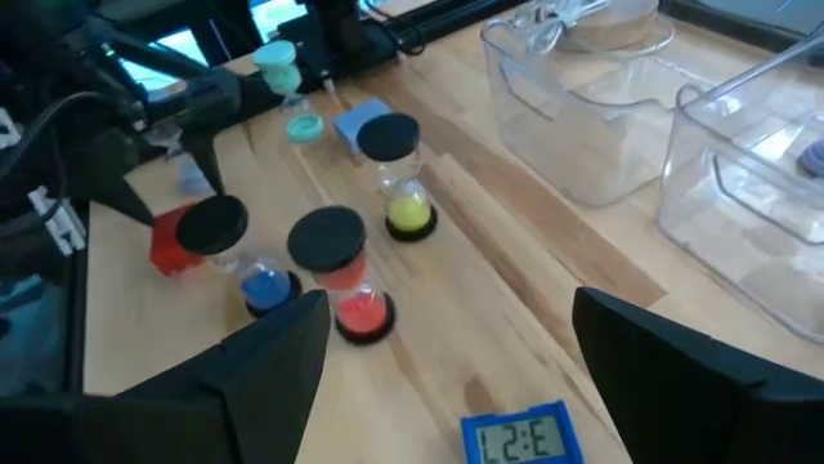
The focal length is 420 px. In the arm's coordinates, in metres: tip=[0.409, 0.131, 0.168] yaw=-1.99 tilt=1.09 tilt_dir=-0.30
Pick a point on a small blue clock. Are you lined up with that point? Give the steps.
Small blue clock: at (518, 436)
Spot straight below the gripper: (510, 461)
Gap right in the image ≈ 0.006 m
Gap up in the image ≈ 0.010 m
Image right, in the arm's axes = (cos(yaw), sin(yaw)) = (cos(-1.99), sin(-1.99)) = (-0.407, -0.913)
Image up, in the arm's axes = (-sin(yaw), cos(yaw)) = (0.913, -0.407)
Move = gap right × image right + gap up × image up = 0.006 × (-0.407, -0.913) + 0.010 × (0.913, -0.407) = (0.007, -0.010) m
Goal = tip + move = (0.409, 0.131) + (0.007, -0.010) = (0.416, 0.121) m
Distance to move = √(0.007² + (-0.010)²) = 0.012 m
Lined up (within 0.02 m)? 0.012 < 0.02, so yes
